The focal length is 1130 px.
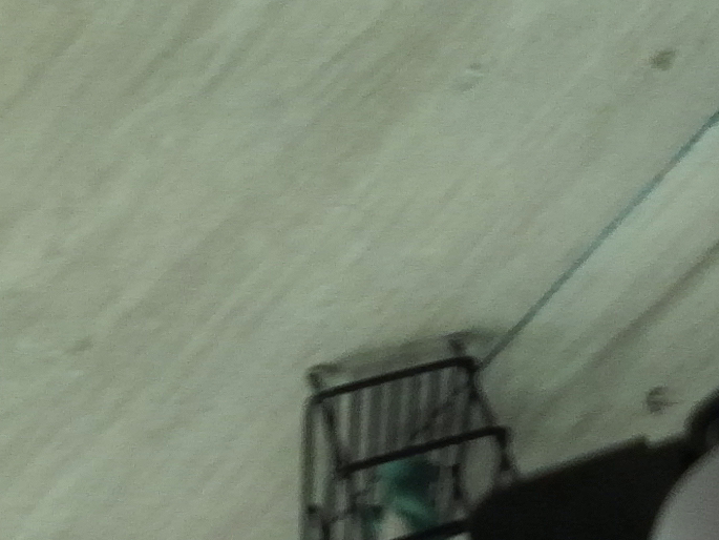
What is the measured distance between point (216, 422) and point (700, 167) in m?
0.18

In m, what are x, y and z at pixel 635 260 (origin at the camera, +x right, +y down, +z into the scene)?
(0.100, -0.003, 0.401)

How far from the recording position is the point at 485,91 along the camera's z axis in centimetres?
32.2

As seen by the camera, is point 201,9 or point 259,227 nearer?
point 201,9

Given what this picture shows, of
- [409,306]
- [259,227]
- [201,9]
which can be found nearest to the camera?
[201,9]

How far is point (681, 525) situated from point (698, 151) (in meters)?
0.31

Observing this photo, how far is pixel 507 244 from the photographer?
373 mm

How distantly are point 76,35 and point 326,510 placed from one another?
0.22 m

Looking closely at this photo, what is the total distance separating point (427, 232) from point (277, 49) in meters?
0.09

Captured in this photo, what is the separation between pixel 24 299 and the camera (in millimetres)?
326

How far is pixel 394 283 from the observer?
14.49 inches

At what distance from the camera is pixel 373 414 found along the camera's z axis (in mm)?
410

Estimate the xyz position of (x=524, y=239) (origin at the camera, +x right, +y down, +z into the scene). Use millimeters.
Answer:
(55, -10, 373)

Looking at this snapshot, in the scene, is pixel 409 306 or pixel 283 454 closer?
pixel 409 306

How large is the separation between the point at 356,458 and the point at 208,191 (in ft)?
0.48

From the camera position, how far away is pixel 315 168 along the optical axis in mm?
324

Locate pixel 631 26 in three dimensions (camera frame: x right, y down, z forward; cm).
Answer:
(8.0, -7.1, 32.1)

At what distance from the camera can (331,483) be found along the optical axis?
1.365 ft

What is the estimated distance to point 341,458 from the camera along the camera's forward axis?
40.1cm

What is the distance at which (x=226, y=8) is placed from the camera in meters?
0.28

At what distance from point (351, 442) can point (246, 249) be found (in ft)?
0.35

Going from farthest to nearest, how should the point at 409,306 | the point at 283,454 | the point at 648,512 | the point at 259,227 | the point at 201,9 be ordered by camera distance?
the point at 283,454, the point at 409,306, the point at 259,227, the point at 201,9, the point at 648,512

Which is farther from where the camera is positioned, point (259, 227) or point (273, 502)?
point (273, 502)
